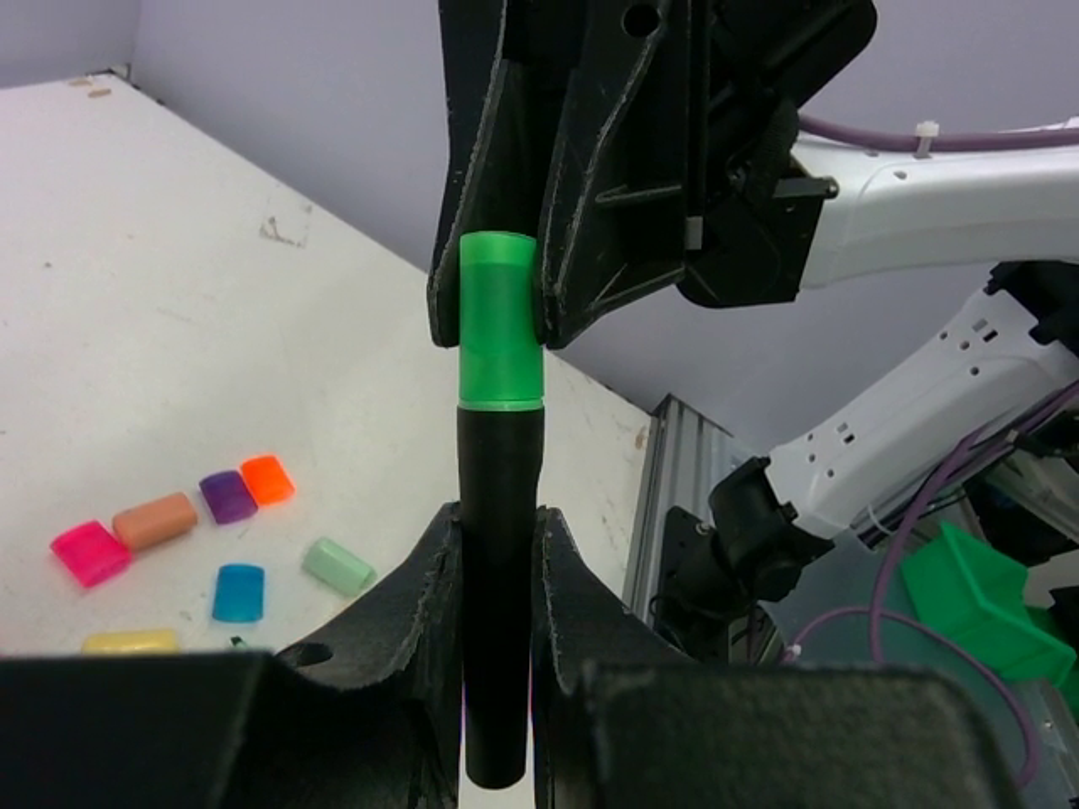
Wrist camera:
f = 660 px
Prompt: Where along the depth axis is the blocky green plastic cap seen at <499, 349>, counting from the camera? I need it in millimetres.
Response: Roughly 117 mm.

Prompt: how long is the blocky green plastic cap seen at <499, 349> actually, not in the image
I need it in millimetres.
Response: Roughly 31 mm.

Prompt: what is distance of the purple cap seen at <230, 501> to the camera
I need it in millimetres.
Response: Roughly 412 mm.

